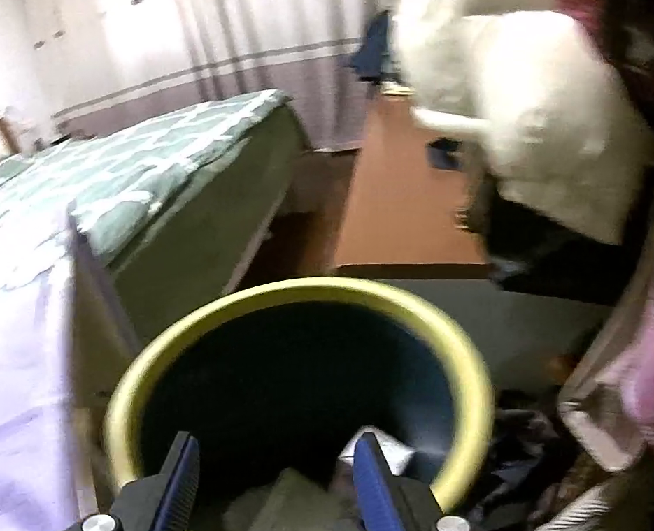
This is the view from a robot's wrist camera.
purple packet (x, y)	purple packet not found
3D distance between the surface at [157, 205] and the yellow-rimmed bin near [424, 314]	88 centimeters
